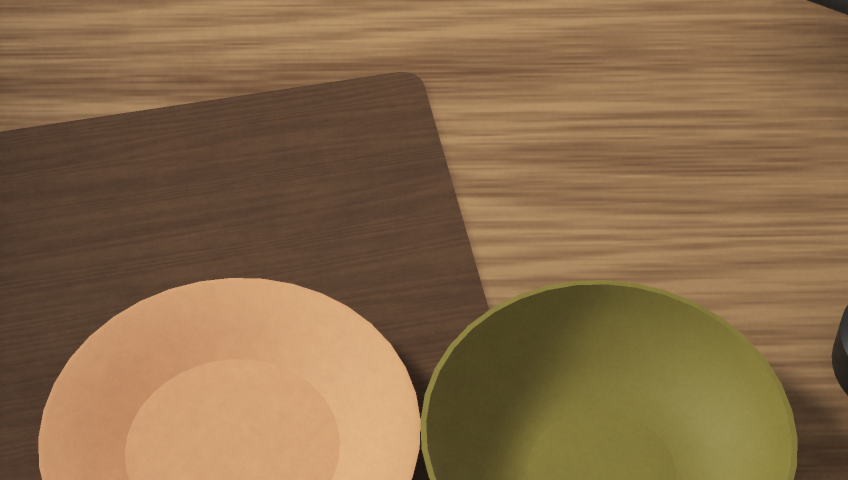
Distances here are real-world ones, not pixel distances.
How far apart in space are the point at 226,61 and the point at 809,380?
1.371ft

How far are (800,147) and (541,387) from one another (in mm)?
249

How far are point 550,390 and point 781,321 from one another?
0.475ft

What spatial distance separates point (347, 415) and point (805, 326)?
10.50 inches

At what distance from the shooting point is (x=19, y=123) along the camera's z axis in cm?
117.0

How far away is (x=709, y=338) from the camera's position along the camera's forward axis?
1025 millimetres

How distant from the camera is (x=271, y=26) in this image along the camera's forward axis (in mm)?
1223

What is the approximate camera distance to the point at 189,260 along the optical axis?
3.616ft

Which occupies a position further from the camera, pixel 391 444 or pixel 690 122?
pixel 690 122

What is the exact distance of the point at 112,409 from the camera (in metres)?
1.03

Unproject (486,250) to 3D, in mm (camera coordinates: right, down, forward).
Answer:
(37, 6, 1109)

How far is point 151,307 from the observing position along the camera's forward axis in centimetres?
105.5

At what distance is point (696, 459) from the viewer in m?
1.01

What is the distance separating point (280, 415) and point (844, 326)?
31.1 cm

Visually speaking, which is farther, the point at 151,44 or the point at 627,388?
the point at 151,44

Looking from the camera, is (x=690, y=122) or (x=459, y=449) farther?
(x=690, y=122)

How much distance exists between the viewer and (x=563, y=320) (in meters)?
1.04

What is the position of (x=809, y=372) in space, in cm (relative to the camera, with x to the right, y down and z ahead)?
(21.5, 7.4, 105.7)

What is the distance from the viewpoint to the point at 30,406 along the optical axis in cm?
103.8

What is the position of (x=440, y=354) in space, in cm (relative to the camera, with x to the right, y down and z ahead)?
(0.9, 6.4, 106.1)

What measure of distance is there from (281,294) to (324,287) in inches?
1.42
